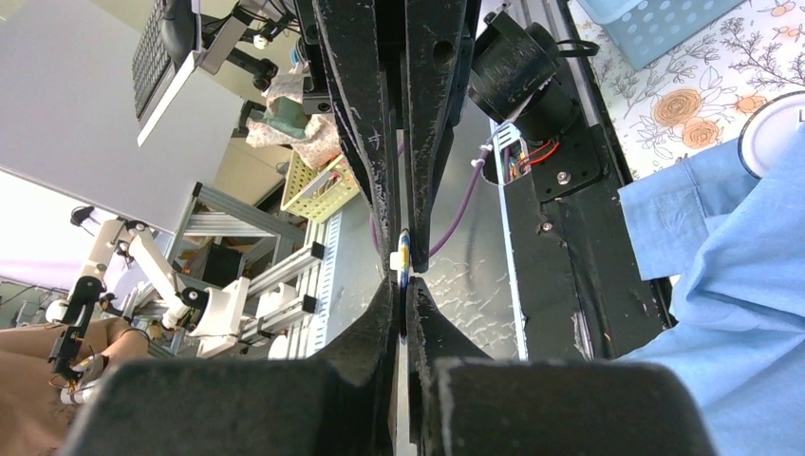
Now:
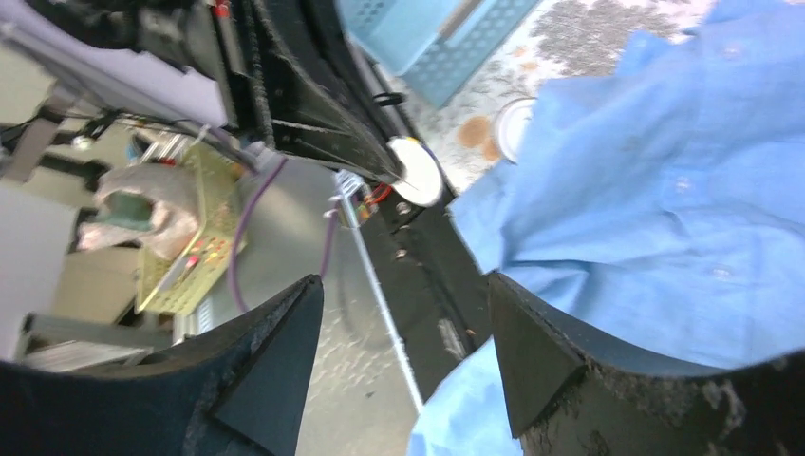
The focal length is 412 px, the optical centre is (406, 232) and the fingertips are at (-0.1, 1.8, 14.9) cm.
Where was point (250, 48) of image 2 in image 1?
out of view
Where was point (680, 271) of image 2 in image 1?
out of view
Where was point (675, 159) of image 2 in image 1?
out of view
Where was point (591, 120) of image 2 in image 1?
out of view
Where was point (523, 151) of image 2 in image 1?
[778, 163]
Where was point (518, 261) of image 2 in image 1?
[711, 292]
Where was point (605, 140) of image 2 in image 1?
out of view
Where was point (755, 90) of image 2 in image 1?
out of view
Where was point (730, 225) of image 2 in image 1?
out of view
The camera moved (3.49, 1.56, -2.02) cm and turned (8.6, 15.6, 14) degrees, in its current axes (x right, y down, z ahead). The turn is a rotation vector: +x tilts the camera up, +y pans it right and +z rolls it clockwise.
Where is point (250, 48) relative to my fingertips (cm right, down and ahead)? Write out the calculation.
Same point in image 1: out of view, so can't triangulate
Estimated depth: about 20.5 cm
Right of the camera = (x - centre x) * depth / focal length = (250 - 406) * 20.5 / 412 = -7.8 cm
Down from the camera = (y - centre y) * depth / focal length = (48 - 232) * 20.5 / 412 = -9.2 cm
From the fingertips = (right, down, depth) - fingertips = (-7.8, -9.2, 20.5) - (-0.1, 1.8, 14.9) = (-7.7, -11.0, 5.6) cm
Between the fingers? no
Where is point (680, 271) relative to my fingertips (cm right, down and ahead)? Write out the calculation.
Same point in image 1: out of view, so can't triangulate
Estimated depth: about 27.0 cm
Right of the camera: about 18.2 cm
Down from the camera: about 2.5 cm
From the fingertips = (right, down, depth) - fingertips = (18.2, 2.5, 27.0) - (-0.1, 1.8, 14.9) = (18.3, 0.7, 12.1) cm
Between the fingers? no
